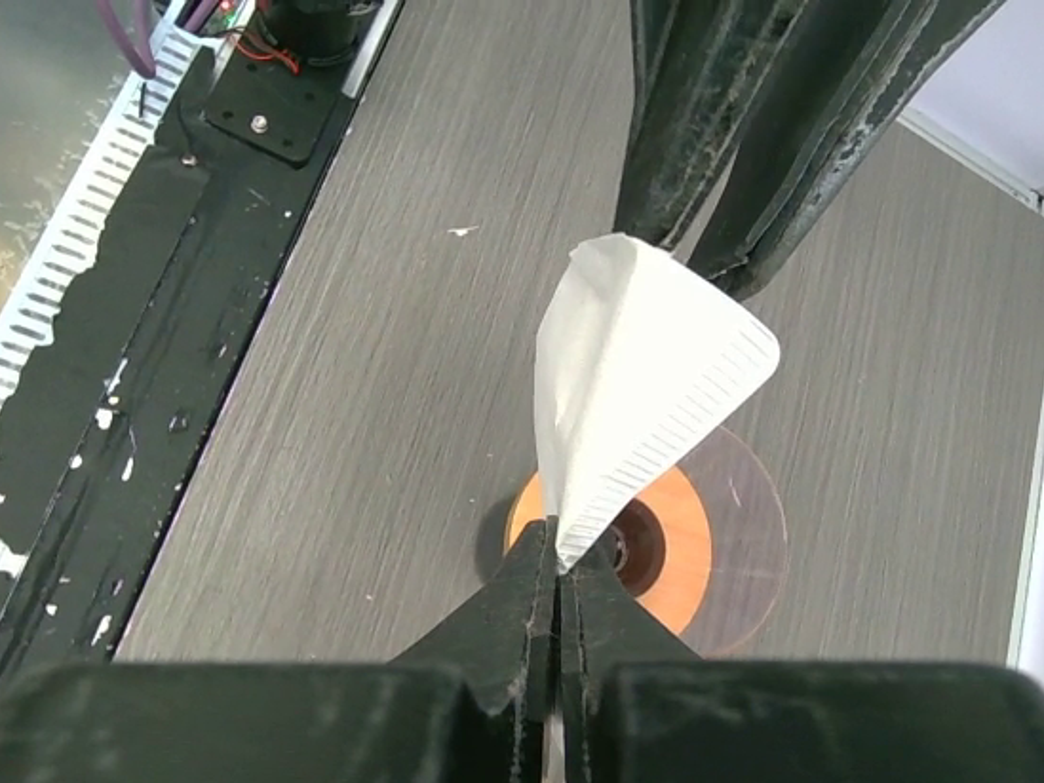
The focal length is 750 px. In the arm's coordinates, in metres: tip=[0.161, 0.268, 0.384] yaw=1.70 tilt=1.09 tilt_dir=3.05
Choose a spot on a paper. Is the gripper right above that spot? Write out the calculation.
Paper: pixel (651, 356)
Where the gripper would land: (346, 573)
Error right in the picture ≈ -0.004 m
Error up in the picture ≈ 0.026 m
Picture right, in the arm's axes = (cos(yaw), sin(yaw)) = (cos(1.70), sin(1.70)) = (-0.129, 0.992)
Picture up, in the arm's axes = (-sin(yaw), cos(yaw)) = (-0.992, -0.129)
Move = error right · picture right + error up · picture up = -0.004 · (-0.129, 0.992) + 0.026 · (-0.992, -0.129) = (-0.025, -0.007) m
Goal = tip + move = (0.161, 0.268) + (-0.025, -0.007) = (0.136, 0.261) m
Distance to move = √((-0.025)² + (-0.007)²) = 0.026 m
Lined up (within 0.02 m)? 0.026 ≥ 0.02, so no
